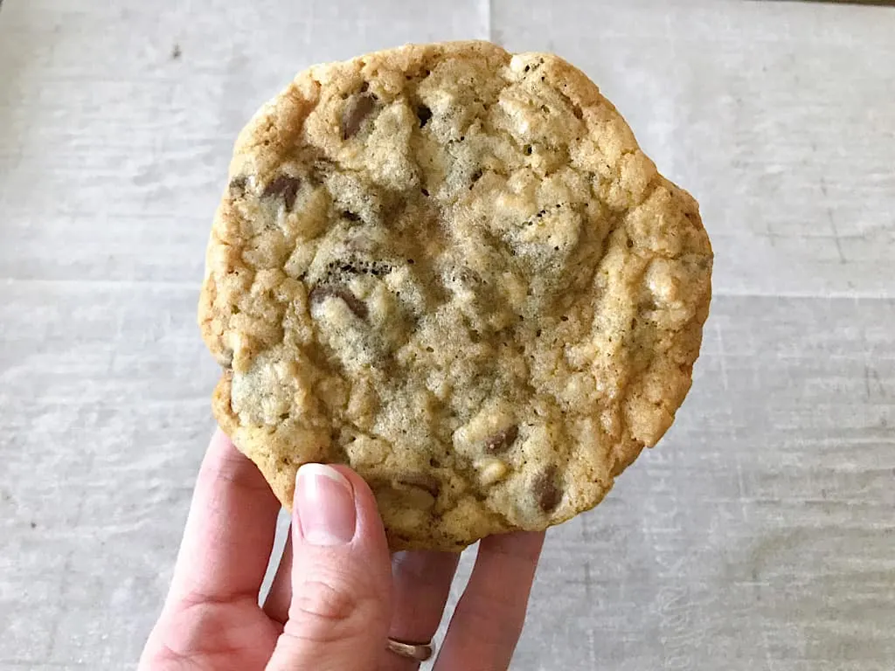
- the camera and the chocolate chip at pixel x=341, y=294 less than 100 millimetres apart?
- No
- The spot at pixel x=499, y=390 and the spot at pixel x=852, y=492: which of them is farther from the lens? Reply in plain English.
- the spot at pixel x=852, y=492
- Is the spot at pixel x=850, y=385 further away from the camera than the spot at pixel x=334, y=564?
- Yes
- Tell me how far it is between the spot at pixel x=499, y=390 and the spot at pixel x=852, y=492. Reply in plain English.
- They're about 146 millimetres apart.
- Say how far the chocolate chip at pixel x=341, y=294 is from the spot at pixel x=850, y=385. Reply in plain English.
- They're about 180 millimetres apart.
